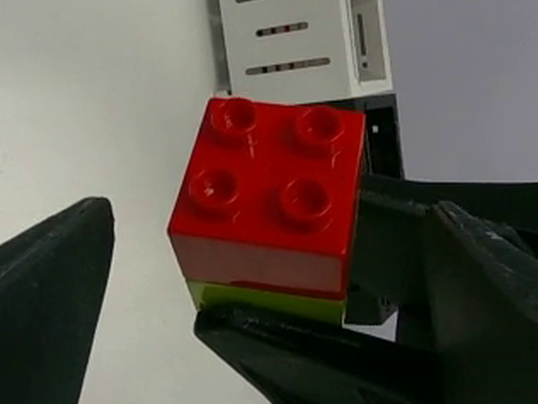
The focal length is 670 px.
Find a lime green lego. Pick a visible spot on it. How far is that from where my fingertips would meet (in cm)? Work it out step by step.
Where the fingertips would meet: at (263, 214), depth: about 14.9 cm
Lime green lego: at (322, 311), depth: about 13.0 cm
Ahead = object depth - fingertip depth = 13.0 - 14.9 = -1.9 cm
Right of the fingertips: about 1.2 cm
Down from the fingertips: about 1.7 cm
Straight-line distance = sqrt(ahead^2 + right^2 + down^2) = sqrt((-1.9)^2 + 1.2^2 + 1.7^2) = 2.8 cm
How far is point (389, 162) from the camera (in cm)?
60.2
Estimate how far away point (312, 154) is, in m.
0.120
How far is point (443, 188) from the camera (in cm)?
15.9
